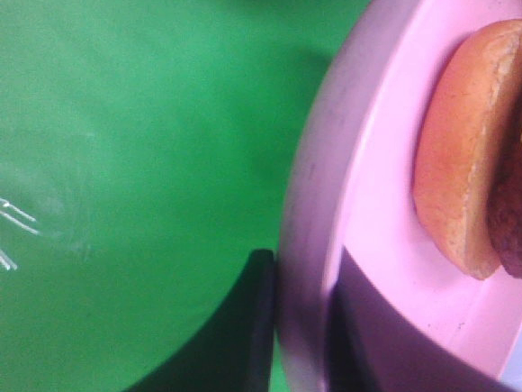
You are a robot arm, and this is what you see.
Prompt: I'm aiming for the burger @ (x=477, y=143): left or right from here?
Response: Right

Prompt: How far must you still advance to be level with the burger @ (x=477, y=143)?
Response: ~1.1 in

